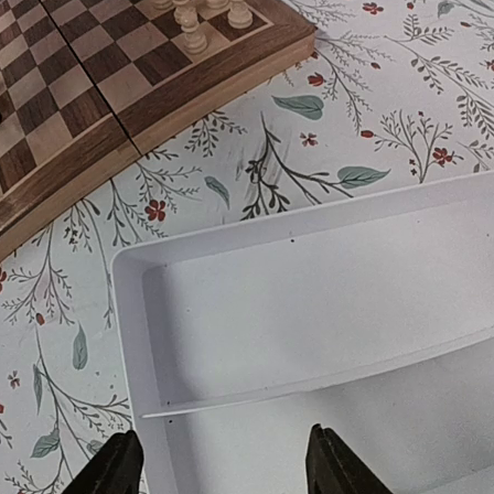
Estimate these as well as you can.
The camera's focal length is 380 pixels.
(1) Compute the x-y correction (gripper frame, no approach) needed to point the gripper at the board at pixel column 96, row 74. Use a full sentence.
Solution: It's 3.2 inches to the left and 4.1 inches up in the gripper's frame.
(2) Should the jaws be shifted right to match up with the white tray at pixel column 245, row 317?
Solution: Yep
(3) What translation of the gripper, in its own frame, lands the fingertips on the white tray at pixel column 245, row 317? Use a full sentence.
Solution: It's 0.6 inches to the right, 1.0 inches down and 4.0 inches forward.
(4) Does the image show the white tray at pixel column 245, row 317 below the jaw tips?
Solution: Nope.
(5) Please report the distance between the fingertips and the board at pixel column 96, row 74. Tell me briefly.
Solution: The board sits 9.2 inches from the gripper's fingertips.
